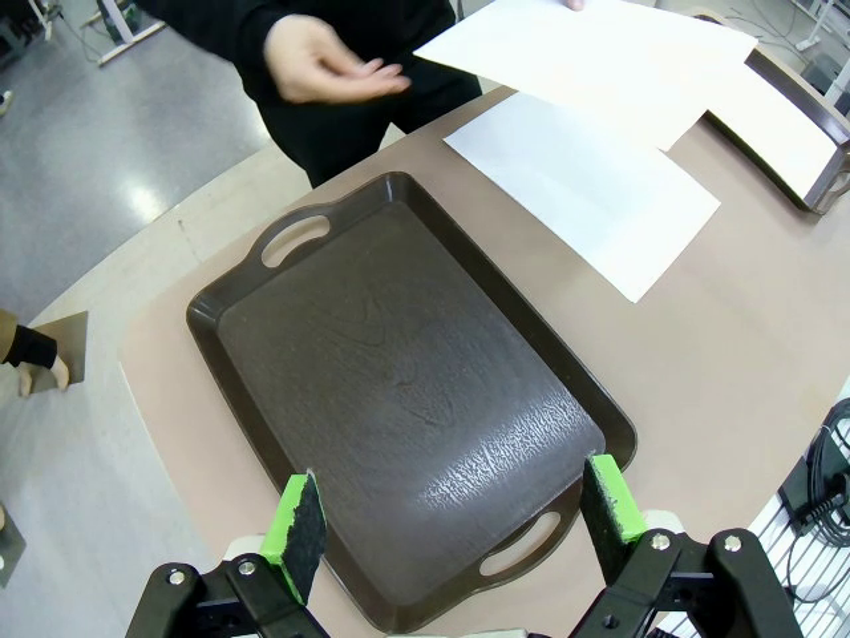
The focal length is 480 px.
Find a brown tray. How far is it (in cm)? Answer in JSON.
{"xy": [379, 362], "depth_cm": 46.0}
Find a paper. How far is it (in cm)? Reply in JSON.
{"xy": [624, 206], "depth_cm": 52.0}
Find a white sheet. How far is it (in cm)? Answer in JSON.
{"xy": [753, 109], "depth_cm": 57.7}
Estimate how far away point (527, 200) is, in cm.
52.8
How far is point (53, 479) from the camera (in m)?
1.314
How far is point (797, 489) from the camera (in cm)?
49.9
